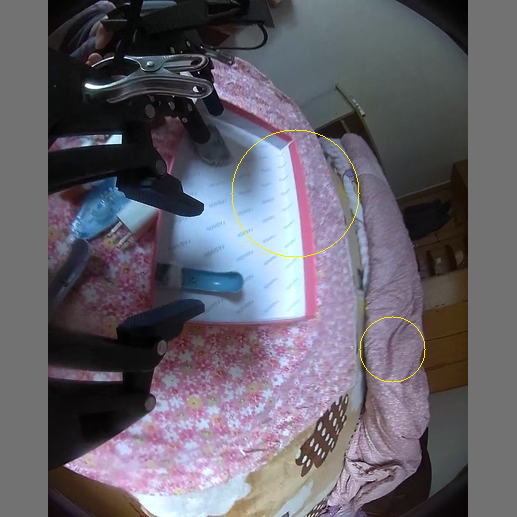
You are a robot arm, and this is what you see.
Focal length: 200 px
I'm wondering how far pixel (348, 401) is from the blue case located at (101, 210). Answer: Roughly 0.652 m.
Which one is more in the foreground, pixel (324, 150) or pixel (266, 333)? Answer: Pixel (266, 333).
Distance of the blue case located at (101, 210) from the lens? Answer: Roughly 0.127 m.
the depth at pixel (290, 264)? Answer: Roughly 0.248 m.
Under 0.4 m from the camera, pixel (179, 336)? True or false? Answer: True.
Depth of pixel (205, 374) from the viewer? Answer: Roughly 0.151 m.
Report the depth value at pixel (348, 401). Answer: Roughly 0.398 m.
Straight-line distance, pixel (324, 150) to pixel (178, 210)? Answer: Roughly 0.905 m.
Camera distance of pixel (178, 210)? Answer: Roughly 0.100 m.
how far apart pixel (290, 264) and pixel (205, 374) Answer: Roughly 0.162 m.
